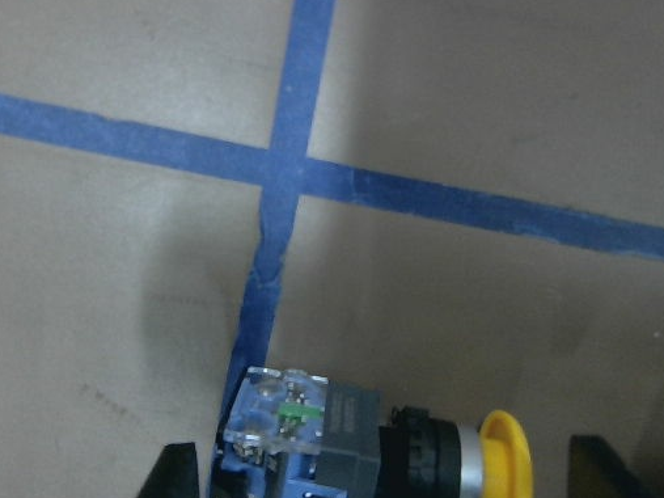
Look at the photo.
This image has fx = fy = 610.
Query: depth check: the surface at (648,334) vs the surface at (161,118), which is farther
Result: the surface at (648,334)
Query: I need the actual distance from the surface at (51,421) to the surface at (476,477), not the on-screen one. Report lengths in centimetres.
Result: about 12.0 cm
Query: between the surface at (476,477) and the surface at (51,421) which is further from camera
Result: the surface at (51,421)
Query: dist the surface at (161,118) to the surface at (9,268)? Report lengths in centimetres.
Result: about 5.8 cm
